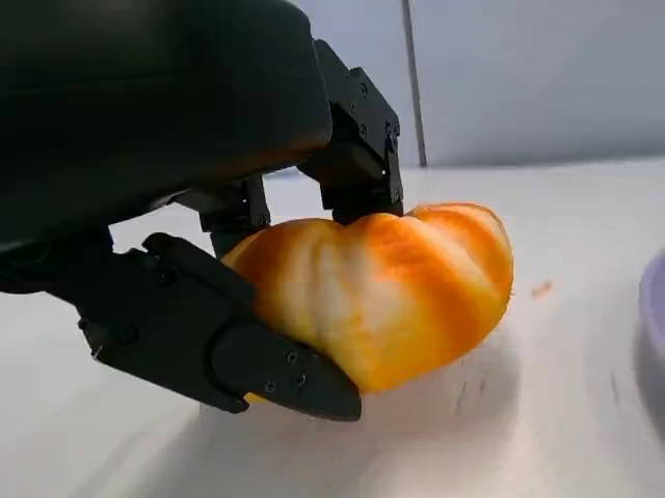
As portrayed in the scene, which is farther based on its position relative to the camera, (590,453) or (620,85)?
(620,85)

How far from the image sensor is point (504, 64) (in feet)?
1.089

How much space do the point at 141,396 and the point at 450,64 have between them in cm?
33.4

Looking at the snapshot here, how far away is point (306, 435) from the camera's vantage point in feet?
0.517

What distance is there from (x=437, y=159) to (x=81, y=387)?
333 mm

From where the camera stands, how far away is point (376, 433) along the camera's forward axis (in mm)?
151

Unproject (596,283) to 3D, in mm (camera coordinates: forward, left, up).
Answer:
(202, -129, -17)

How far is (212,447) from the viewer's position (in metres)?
0.161

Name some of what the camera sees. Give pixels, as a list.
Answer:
- bread (384, 286)

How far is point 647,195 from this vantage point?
27.0 cm

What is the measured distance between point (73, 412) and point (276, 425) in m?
0.106

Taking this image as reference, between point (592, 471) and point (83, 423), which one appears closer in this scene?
point (592, 471)

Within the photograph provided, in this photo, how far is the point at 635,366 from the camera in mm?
155

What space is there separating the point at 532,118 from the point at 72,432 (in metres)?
0.382

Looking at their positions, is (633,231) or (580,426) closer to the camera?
(580,426)

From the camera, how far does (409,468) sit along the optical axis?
136 mm

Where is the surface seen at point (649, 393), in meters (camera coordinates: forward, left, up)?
(0.143, -0.110, -0.051)

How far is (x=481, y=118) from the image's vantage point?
1.180 ft
